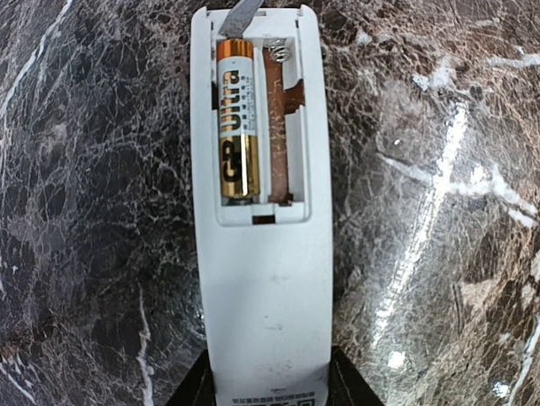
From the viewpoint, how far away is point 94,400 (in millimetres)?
111

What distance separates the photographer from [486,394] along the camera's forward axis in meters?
0.09

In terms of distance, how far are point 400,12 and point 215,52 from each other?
0.07 metres

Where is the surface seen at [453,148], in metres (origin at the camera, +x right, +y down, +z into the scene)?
(0.063, -0.018, 0.089)

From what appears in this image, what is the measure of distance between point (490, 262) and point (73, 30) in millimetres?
195

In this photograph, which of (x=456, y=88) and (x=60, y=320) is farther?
(x=60, y=320)

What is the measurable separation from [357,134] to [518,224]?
0.07 m

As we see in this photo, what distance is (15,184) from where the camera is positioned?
10.7cm

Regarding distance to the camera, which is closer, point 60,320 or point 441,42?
point 441,42

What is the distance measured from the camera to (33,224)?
107 mm

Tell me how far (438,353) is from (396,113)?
0.294 feet

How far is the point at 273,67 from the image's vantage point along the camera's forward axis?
0.08 metres

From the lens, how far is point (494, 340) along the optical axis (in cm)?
9.1

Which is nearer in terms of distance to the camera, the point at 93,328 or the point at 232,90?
the point at 232,90

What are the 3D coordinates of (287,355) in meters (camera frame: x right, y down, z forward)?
(0.005, 0.042, 0.077)

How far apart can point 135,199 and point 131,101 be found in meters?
0.04

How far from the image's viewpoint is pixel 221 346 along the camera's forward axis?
0.249ft

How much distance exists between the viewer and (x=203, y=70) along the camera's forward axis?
0.239ft

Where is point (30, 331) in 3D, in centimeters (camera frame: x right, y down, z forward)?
(-12.3, 6.7, 11.2)

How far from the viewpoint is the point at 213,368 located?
0.08m

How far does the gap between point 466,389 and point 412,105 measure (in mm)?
118
